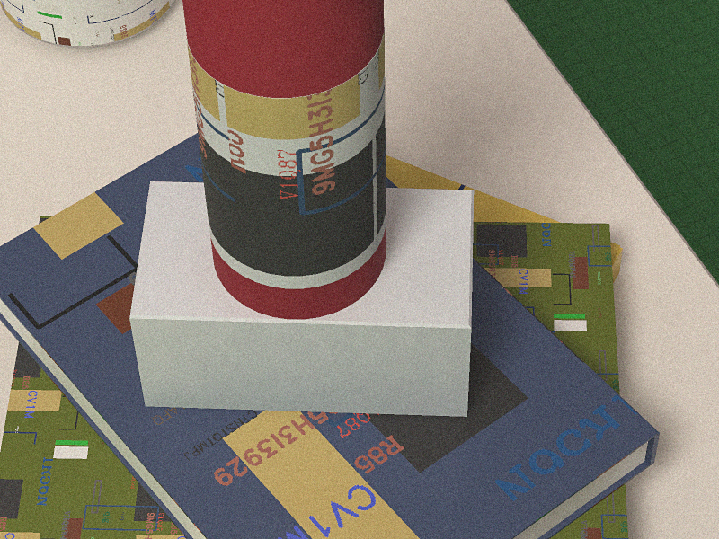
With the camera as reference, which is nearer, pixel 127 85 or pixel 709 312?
pixel 709 312

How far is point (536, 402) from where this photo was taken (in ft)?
2.067

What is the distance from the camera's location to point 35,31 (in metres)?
0.784

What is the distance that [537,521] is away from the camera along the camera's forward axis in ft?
2.002

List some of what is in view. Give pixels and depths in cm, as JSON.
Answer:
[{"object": "box", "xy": [312, 357], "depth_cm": 60.5}]

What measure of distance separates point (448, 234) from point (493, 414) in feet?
0.199

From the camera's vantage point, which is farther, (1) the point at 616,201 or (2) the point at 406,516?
(1) the point at 616,201

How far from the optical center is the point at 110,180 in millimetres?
747

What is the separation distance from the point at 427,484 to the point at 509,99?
0.208m

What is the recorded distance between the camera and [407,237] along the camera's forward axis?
24.03 inches

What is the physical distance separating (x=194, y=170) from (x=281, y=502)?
139 millimetres

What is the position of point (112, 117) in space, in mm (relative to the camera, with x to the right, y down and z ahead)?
(-95, -59, 766)

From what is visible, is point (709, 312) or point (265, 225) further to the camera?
point (709, 312)

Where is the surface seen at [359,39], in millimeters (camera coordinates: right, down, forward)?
(0, -59, 512)

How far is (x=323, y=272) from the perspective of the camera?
576 millimetres

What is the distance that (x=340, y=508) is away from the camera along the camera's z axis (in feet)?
1.992

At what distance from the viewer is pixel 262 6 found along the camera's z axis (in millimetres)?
498

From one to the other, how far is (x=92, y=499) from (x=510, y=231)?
6.89 inches
